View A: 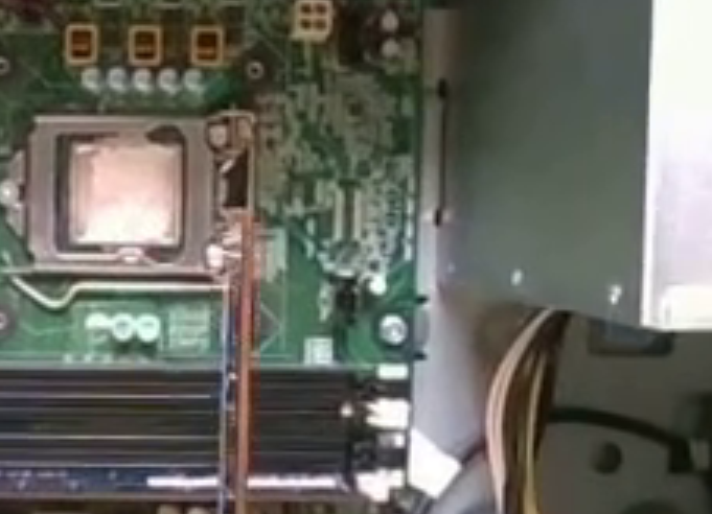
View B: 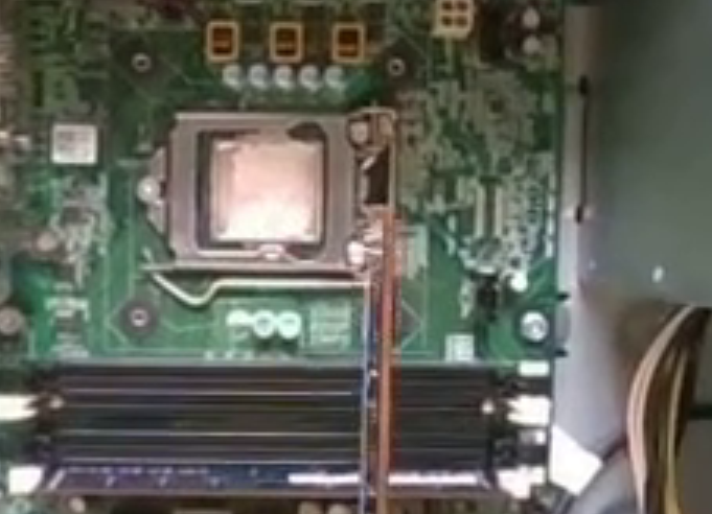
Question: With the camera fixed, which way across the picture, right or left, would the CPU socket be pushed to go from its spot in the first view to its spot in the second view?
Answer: Right

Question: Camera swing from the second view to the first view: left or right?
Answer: Right

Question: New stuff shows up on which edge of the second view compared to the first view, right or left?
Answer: Left

